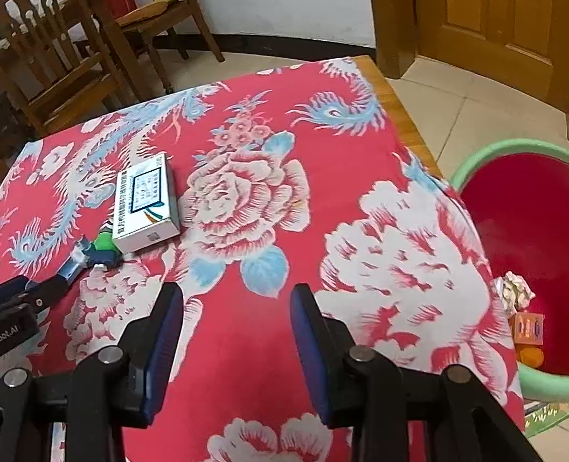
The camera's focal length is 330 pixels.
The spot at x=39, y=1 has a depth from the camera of 62.2 cm.
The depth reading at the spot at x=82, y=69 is 86.0 cm.
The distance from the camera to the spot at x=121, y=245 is 22.7 cm.
